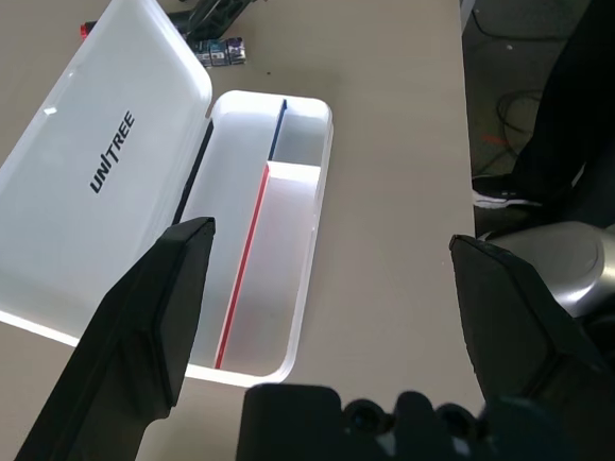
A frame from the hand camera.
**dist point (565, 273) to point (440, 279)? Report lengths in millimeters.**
216

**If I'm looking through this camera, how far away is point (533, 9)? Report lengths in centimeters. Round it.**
203

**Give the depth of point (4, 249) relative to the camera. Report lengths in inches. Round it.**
7

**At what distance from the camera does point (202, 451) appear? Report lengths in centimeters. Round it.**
20

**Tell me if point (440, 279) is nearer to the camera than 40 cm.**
yep

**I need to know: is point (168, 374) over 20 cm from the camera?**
nope

